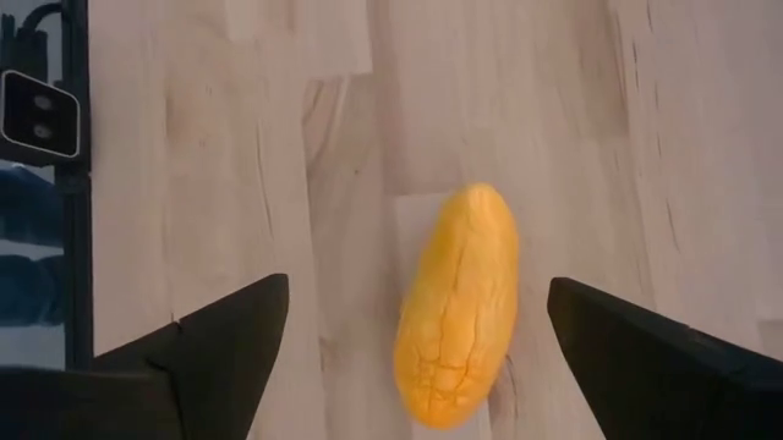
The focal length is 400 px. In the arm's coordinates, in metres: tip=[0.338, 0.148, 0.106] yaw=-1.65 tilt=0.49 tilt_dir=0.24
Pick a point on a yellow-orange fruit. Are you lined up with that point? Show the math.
Yellow-orange fruit: at (456, 304)
Going straight down, the gripper lands at: (437, 281)
Offset right in the image ≈ 0.008 m
Offset up in the image ≈ -0.010 m
Image right, in the arm's axes = (cos(yaw), sin(yaw)) = (cos(-1.65), sin(-1.65)) = (-0.079, -0.997)
Image up, in the arm's axes = (-sin(yaw), cos(yaw)) = (0.997, -0.079)
Move = offset right · image right + offset up · image up = 0.008 · (-0.079, -0.997) + (-0.010) · (0.997, -0.079) = (-0.011, -0.007) m
New position = tip + move = (0.338, 0.148) + (-0.011, -0.007) = (0.327, 0.141) m
Length of the move = √((-0.011)² + (-0.007)²) = 0.013 m
Lined up (within 0.02 m)? 0.013 < 0.02, so yes
